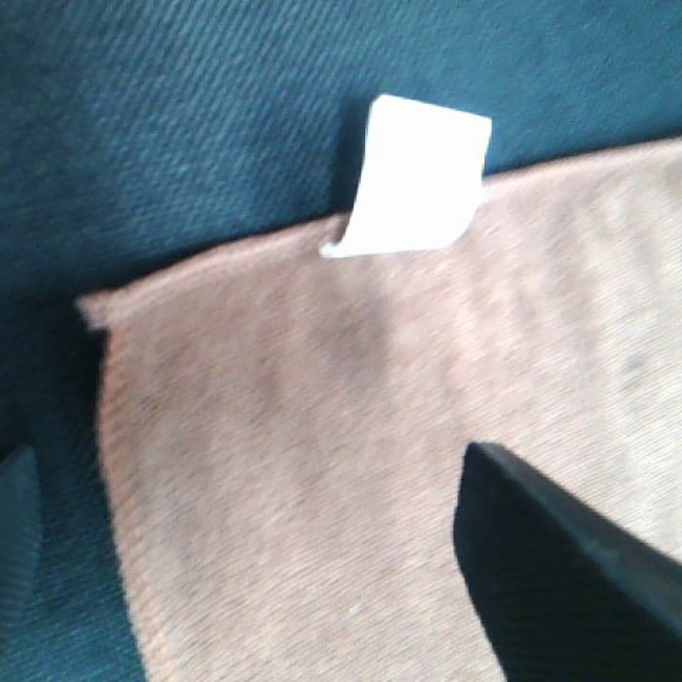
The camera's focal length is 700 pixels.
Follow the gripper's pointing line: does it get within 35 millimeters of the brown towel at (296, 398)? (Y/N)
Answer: Y
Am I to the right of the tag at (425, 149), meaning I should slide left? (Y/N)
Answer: N
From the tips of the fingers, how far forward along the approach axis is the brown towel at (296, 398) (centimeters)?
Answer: 1.3 centimeters
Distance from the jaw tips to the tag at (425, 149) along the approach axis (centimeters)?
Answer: 3.7 centimeters
